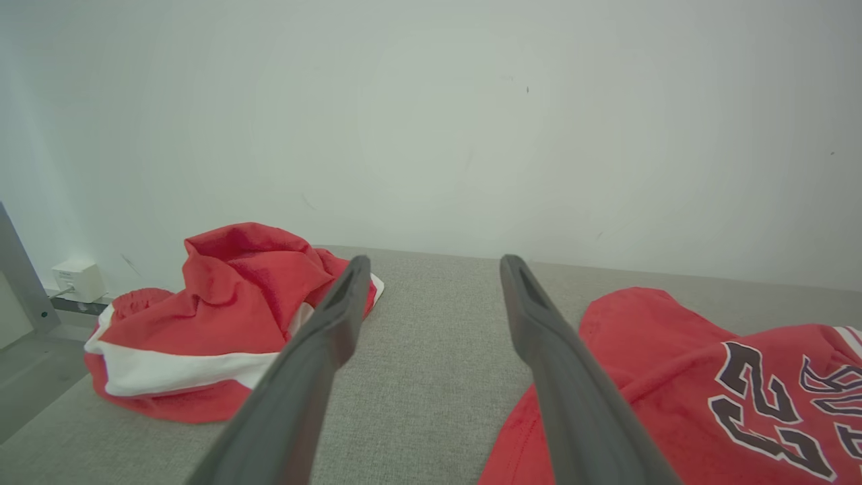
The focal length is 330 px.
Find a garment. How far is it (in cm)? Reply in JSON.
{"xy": [184, 347], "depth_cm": 21.6}
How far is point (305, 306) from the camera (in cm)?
28.5
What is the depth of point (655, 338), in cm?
29.1
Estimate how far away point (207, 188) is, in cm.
66.1
